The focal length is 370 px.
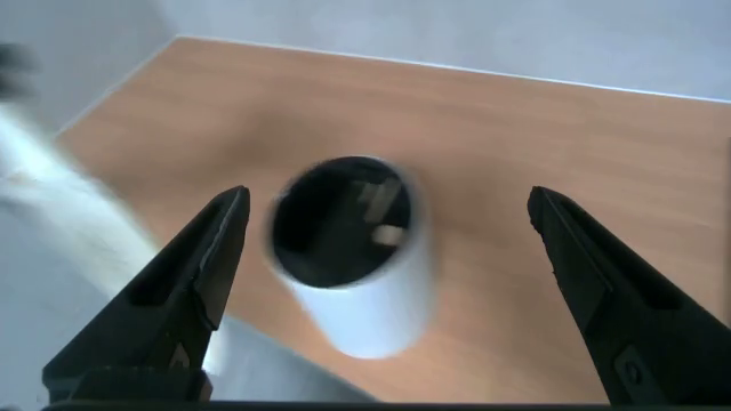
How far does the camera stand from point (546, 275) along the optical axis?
49.1cm

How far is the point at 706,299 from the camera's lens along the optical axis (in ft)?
1.430

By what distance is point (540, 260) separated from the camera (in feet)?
1.648

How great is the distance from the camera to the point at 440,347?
465 mm

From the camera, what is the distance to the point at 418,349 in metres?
0.468

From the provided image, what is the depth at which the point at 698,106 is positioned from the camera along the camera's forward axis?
591mm
